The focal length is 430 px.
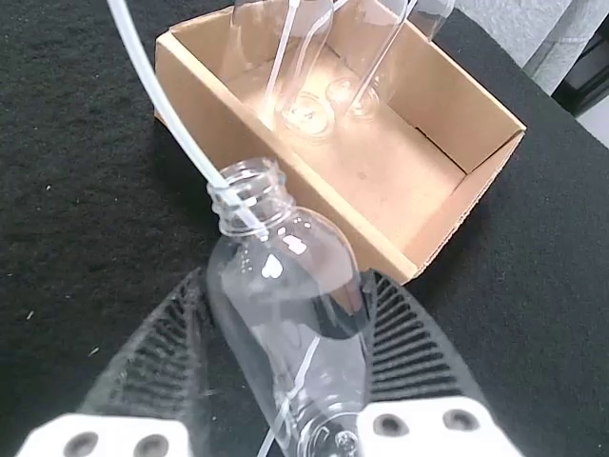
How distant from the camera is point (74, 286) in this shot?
179mm

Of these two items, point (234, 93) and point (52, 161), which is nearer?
point (52, 161)

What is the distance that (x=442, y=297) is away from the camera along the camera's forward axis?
0.237 m

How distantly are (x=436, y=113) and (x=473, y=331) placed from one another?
0.140m

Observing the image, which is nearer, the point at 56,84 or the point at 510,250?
the point at 56,84

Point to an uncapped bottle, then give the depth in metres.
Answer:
(249, 195), 0.123 metres

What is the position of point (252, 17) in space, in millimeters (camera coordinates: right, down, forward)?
(-20, -89, 189)

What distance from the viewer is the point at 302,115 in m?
0.270

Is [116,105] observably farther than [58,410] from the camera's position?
Yes

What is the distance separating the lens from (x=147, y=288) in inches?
7.39

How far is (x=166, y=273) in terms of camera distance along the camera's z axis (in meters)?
0.194

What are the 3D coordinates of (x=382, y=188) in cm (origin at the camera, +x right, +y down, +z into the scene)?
(5.1, -2.2, 26.4)

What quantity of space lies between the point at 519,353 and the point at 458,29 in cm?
29.2

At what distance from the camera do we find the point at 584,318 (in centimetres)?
26.5

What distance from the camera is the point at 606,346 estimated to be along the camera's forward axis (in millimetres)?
260

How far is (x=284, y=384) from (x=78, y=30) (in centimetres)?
23.1

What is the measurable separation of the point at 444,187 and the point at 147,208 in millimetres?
183

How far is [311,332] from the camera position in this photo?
126mm
